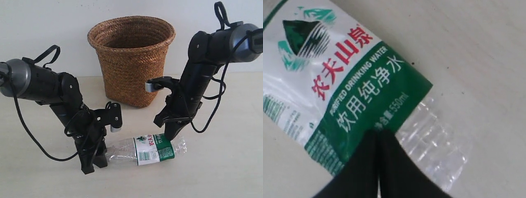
[request] distance from camera to the label seen at (329, 85) in cm?
[reply] 11.9 centimetres
[request] Quick one: depth of pixel (355, 78) in cm?
[reply] 11.7 centimetres
[request] Pixel (394, 185) — depth in cm?
[reply] 7.5 centimetres
[request] Does pixel (265, 177) appear deeper in the image than pixel (392, 75)?
[reply] yes
[request] Can you tell how far pixel (458, 155) is from the camera in cm?
[reply] 16.9 centimetres
[request] Let me know the depth of pixel (506, 65). In cm, please.
[reply] 14.8 centimetres
[request] Please compute the straight-line distance between pixel (506, 65) and the label seen at (329, 85). In cm, please.
[reply] 9.8 centimetres
